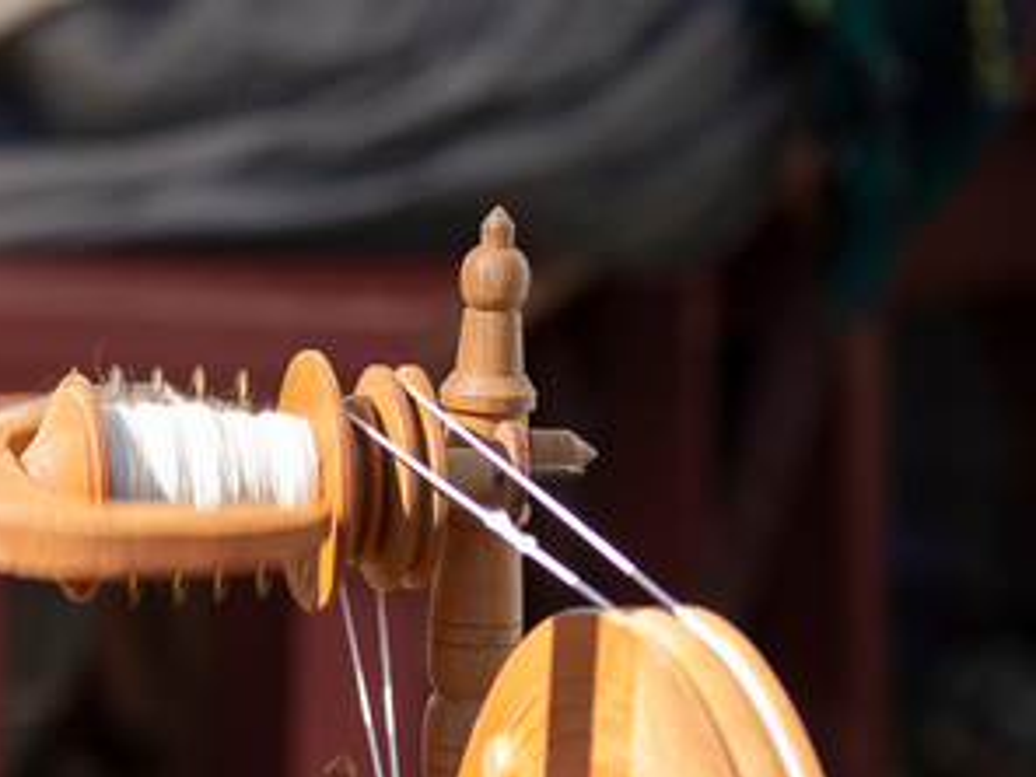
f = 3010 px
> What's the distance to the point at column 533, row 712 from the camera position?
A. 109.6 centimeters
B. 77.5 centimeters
A
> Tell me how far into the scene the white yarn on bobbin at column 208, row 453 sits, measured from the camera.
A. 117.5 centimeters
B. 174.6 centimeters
A
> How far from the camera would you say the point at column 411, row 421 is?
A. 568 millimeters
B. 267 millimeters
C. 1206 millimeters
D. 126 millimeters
C
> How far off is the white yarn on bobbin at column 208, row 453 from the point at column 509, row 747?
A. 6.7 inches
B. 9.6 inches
A
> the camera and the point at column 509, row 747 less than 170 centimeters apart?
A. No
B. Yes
B
